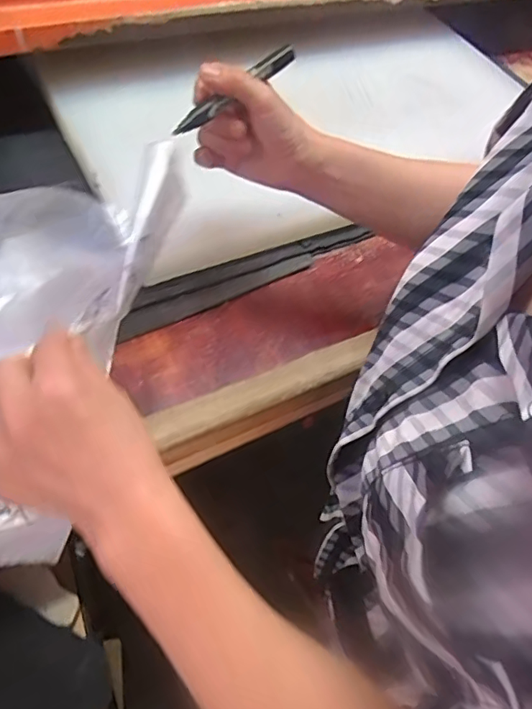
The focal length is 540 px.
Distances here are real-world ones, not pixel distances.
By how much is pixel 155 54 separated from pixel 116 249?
0.292 meters

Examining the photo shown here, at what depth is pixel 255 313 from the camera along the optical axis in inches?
21.46

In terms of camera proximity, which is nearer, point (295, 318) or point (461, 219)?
point (461, 219)

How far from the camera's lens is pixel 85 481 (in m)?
0.264

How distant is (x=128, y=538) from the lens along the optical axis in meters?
0.265

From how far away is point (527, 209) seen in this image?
208mm

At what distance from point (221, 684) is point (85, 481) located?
0.113 metres

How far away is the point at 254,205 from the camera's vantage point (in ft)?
1.745

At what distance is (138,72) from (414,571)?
621mm

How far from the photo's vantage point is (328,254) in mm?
600

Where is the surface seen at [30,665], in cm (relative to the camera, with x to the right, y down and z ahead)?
(-20.6, 27.2, 47.2)

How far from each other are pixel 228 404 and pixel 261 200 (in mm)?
209

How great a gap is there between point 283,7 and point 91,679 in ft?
2.474

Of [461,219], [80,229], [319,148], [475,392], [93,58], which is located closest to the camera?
[475,392]

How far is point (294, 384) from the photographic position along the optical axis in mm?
480

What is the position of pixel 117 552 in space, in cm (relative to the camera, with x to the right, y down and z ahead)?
(-7.3, 9.7, 26.4)

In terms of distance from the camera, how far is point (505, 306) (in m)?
0.210

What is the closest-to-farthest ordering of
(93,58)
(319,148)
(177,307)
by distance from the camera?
1. (319,148)
2. (177,307)
3. (93,58)

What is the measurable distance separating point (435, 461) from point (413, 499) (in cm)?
2.0

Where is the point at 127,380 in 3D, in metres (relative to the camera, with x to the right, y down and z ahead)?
(-0.123, 0.023, 0.479)

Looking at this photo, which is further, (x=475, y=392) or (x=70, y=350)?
(x=70, y=350)

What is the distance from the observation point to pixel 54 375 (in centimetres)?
27.9

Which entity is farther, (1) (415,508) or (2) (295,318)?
(2) (295,318)
